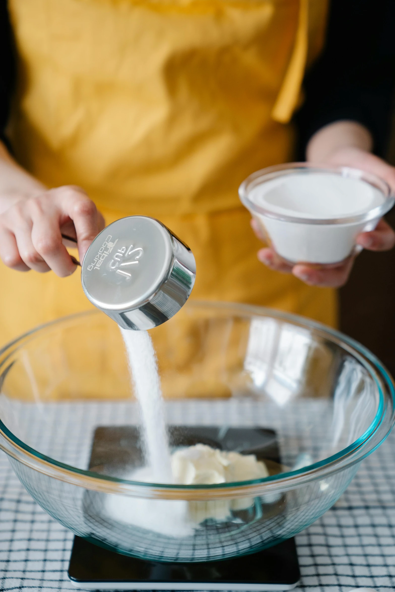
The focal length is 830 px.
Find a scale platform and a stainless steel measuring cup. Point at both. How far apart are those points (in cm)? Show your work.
Scale platform: at (183, 575), depth ≈ 58.0 cm
Stainless steel measuring cup: at (138, 273), depth ≈ 54.2 cm
Gap in the image plane ≈ 21.2 cm
Depth gap = 58.0 - 54.2 = 3.8 cm
Straight-line distance = √(gap in the image plane² + depth gap²) = √(21.2² + 3.8²) = 21.5 cm
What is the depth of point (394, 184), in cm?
72.2
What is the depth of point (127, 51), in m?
0.799
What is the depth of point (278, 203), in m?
0.694
